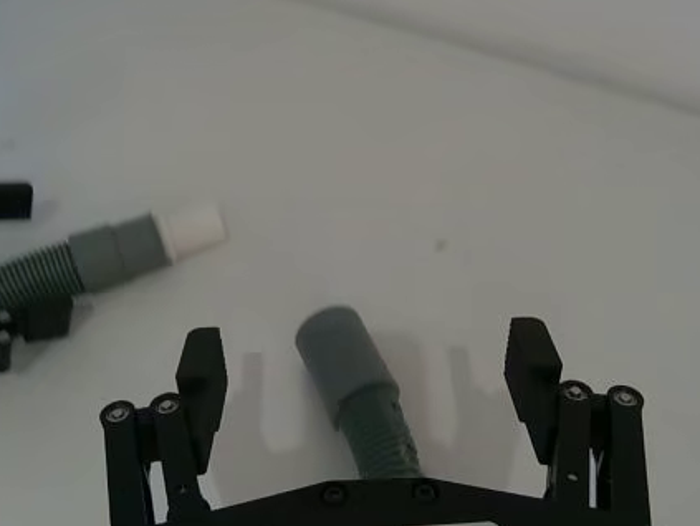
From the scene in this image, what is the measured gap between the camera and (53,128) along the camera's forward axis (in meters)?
0.34

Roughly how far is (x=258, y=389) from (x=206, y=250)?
2.85 inches

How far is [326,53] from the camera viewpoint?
15.16 inches

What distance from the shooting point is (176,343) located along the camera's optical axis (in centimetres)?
25.7

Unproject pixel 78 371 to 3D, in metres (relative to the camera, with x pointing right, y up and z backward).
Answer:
(-0.105, -0.042, -0.248)

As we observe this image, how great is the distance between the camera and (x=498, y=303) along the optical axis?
27.3 centimetres

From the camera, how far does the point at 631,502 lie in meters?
0.13

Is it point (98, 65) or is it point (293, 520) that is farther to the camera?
point (98, 65)

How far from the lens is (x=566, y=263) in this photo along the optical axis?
0.938 feet

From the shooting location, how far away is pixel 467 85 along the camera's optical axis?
36.7 centimetres

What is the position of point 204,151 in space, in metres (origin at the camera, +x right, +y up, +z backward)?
(-0.073, 0.056, -0.327)

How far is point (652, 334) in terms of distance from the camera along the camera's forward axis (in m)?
0.26

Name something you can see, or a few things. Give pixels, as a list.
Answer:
- longer hose (381, 430)

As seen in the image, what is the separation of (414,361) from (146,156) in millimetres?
171

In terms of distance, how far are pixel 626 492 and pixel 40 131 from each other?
323 mm

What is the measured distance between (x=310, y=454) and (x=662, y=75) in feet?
0.99

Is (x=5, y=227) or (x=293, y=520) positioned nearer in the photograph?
(x=293, y=520)

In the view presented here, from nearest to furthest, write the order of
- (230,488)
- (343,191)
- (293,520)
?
(293,520)
(230,488)
(343,191)
